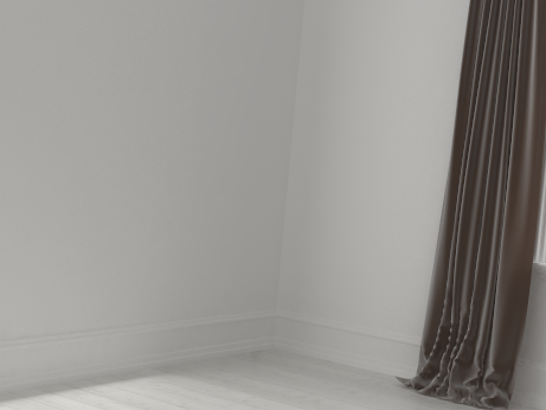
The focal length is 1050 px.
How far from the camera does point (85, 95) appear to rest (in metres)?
4.51

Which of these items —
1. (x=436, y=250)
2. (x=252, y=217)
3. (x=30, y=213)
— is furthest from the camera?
(x=252, y=217)

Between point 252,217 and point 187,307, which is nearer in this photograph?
point 187,307

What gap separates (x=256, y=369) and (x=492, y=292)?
3.98ft

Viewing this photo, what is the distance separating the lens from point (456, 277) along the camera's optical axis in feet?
16.5

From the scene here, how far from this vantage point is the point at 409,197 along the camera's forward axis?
17.5ft

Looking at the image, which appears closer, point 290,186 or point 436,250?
point 436,250

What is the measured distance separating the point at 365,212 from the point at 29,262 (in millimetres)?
1884

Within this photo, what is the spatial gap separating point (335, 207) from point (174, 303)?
41.3 inches

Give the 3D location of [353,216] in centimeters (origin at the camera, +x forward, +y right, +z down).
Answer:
(553, 42, 6)

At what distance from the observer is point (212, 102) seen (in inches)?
205

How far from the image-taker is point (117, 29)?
4.62 m

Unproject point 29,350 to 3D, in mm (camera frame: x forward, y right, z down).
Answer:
(4397, -1022, 607)

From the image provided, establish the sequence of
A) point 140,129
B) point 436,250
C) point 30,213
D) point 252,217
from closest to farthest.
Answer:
1. point 30,213
2. point 140,129
3. point 436,250
4. point 252,217

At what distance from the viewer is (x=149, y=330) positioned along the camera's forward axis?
498 cm

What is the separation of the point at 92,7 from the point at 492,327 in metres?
2.34

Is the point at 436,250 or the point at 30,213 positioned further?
the point at 436,250

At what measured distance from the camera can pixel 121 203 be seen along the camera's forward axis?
15.6 ft

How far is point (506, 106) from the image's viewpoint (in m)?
4.88

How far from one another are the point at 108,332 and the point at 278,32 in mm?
1868

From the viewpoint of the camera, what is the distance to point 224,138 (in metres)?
5.30

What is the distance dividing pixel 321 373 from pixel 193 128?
1.37 meters

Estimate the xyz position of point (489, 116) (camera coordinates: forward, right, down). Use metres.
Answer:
(4.94, 1.02, -0.41)
